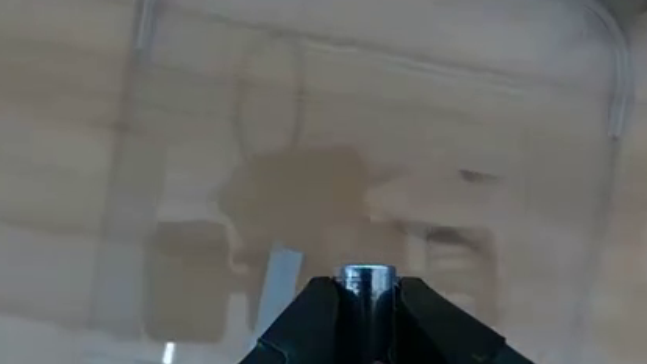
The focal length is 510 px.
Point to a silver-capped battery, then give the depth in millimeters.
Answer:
[366, 289], 90 millimeters

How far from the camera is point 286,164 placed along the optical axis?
150 mm

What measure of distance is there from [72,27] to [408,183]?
11.0 centimetres

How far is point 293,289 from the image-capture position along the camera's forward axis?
15.0cm

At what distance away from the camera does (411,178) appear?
15.1 cm

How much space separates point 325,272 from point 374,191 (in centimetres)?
2.8

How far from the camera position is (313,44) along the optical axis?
151 mm

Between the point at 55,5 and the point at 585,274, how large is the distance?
0.176 metres

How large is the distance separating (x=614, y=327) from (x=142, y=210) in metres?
0.145

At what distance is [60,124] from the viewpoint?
150 millimetres

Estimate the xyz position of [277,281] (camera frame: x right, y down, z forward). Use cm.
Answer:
(-1.4, 3.0, 14.9)

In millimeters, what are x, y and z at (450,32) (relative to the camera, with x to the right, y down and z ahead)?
(37, -44, 152)

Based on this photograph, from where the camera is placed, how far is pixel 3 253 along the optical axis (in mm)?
149

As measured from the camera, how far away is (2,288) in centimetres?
14.8

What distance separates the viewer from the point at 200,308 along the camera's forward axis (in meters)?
0.149
